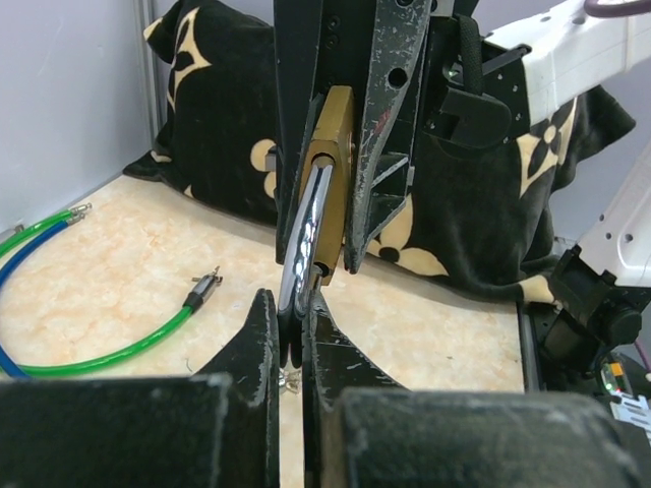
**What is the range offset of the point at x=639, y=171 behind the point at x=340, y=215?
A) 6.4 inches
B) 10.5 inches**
B

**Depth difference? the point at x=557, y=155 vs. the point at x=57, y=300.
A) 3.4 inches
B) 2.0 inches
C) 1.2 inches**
A

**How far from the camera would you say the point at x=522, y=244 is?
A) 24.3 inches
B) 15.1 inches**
A

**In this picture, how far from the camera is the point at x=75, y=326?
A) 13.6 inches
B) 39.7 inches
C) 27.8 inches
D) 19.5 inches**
D

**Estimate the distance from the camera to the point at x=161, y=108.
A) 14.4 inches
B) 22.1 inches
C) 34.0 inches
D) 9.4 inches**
C

